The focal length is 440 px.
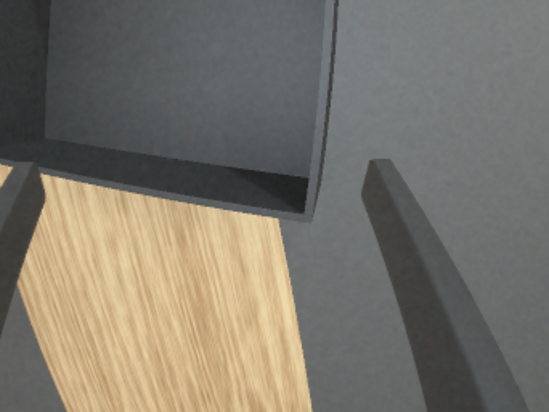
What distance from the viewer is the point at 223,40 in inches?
11.38

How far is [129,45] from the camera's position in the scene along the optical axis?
0.300 meters

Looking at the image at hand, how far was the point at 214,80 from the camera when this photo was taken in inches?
11.75

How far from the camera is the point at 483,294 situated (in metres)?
0.316

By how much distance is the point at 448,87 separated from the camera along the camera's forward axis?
0.279 metres

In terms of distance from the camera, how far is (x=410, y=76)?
0.281m

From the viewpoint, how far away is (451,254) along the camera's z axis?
311 millimetres

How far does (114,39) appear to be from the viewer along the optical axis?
0.985 feet
